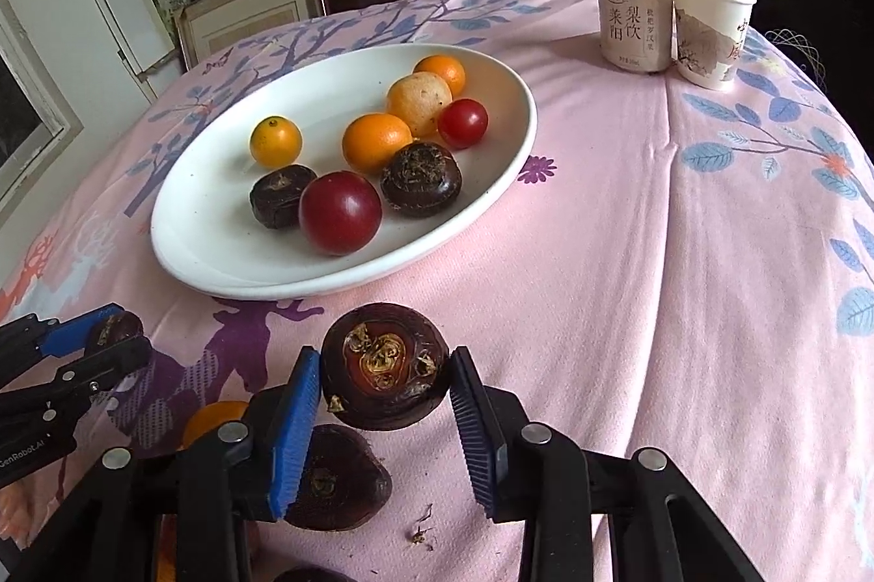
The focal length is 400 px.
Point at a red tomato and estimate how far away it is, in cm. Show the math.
Position in the image: (465, 119)
Opposite edges: (446, 106), (479, 140)
Apparent size = √((479 - 446)² + (140 - 106)²) = 47 px
Actual size ≈ 2.7 cm
Depth = focal length × actual size / apparent size = 400 × 2.7 / 47 = 23.0 cm
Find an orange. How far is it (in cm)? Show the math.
Position in the image: (371, 140)
Opposite edges: (349, 164), (397, 117)
Apparent size = √((397 - 349)² + (164 - 117)²) = 67 px
Actual size ≈ 3.9 cm
Depth = focal length × actual size / apparent size = 400 × 3.9 / 67 = 23.3 cm
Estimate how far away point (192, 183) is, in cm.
27.8
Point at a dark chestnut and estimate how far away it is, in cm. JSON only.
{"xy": [382, 360], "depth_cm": 11.3}
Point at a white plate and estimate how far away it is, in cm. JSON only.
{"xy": [208, 240], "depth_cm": 23.9}
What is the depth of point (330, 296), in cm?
20.1
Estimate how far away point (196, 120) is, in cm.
42.5
